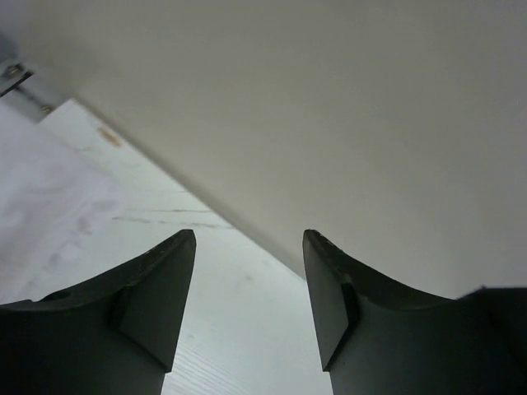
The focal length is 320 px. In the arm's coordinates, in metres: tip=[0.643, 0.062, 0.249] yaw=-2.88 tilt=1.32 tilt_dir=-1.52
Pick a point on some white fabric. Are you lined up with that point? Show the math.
White fabric: at (58, 197)
Going straight down, the gripper lands at: (108, 283)
Offset right in the picture ≈ -0.060 m
Offset up in the picture ≈ 0.078 m
Picture right, in the arm's axes = (cos(yaw), sin(yaw)) = (cos(-2.88), sin(-2.88)) = (-0.966, -0.259)
Picture up, in the arm's axes = (-sin(yaw), cos(yaw)) = (0.259, -0.966)
Move = offset right × picture right + offset up × picture up = -0.060 × (-0.966, -0.259) + 0.078 × (0.259, -0.966) = (0.078, -0.060) m
Target = tip + move = (0.643, 0.062) + (0.078, -0.060) = (0.721, 0.002) m
Length of the move = √(0.078² + (-0.060)²) = 0.098 m
Lined up (within 0.02 m)? 0.098 ≥ 0.02, so no
